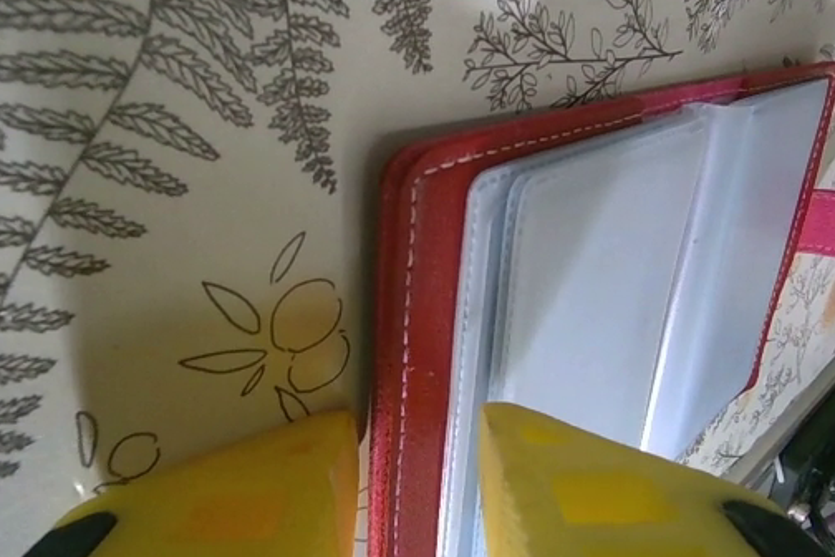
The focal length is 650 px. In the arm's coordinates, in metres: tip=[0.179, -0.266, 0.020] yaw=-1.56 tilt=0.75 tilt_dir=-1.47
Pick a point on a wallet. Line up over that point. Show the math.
Wallet: at (418, 302)
Going straight down, the gripper lands at: (418, 437)
Gap right in the image ~ -0.001 m
Gap up in the image ~ 0.024 m
Image right, in the arm's axes = (cos(yaw), sin(yaw)) = (cos(-1.56), sin(-1.56)) = (0.011, -1.000)
Image up, in the arm's axes = (-sin(yaw), cos(yaw)) = (1.000, 0.011)
Move = gap right * image right + gap up * image up = -0.001 * (0.011, -1.000) + 0.024 * (1.000, 0.011) = (0.024, 0.001) m
Target = tip + move = (0.179, -0.266) + (0.024, 0.001) = (0.203, -0.265) m
Distance to move = sqrt(0.024**2 + 0.001**2) = 0.024 m
Lined up already (within 0.02 m)? 0.024 >= 0.02, so no
